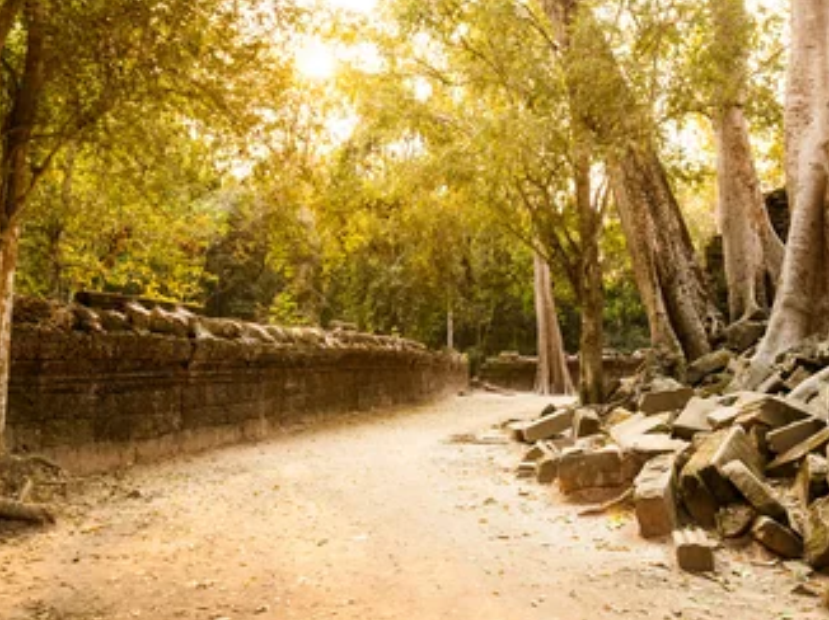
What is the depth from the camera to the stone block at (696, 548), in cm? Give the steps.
Edges: (693, 528), (693, 574)
True size across the view ≈ 23.1 cm
Size in pixels = 574 − 528 = 46 px
Focal length ≈ 720 px
Depth = focal length × true size / size in pixels = 720 × 23.1 / 46 = 361.6 cm
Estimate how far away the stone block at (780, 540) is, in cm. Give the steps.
Edges: (753, 519), (801, 558)
True size across the view ≈ 31.0 cm
Size in pixels = √((801 − 753)² + (558 − 519)²) = 62 px
Depth = focal length × true size / size in pixels = 720 × 31.0 / 62 = 360.0 cm
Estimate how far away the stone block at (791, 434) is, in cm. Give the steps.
Edges: (764, 449), (823, 421)
True size across the view ≈ 41.0 cm
Size in pixels = √((823 − 764)² + (449 − 421)²) = 65 px
Depth = focal length × true size / size in pixels = 720 × 41.0 / 65 = 454.2 cm
